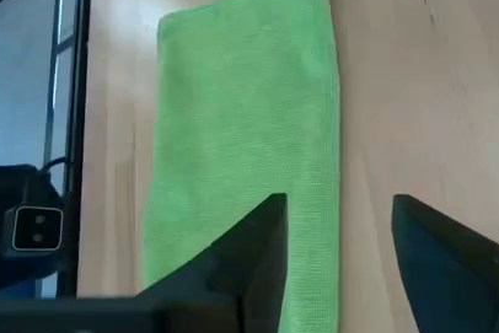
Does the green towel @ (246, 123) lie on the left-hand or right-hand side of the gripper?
left
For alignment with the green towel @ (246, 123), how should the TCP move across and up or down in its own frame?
2.4 in left, then 1.7 in down
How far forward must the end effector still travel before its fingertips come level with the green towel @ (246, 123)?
~8.6 in
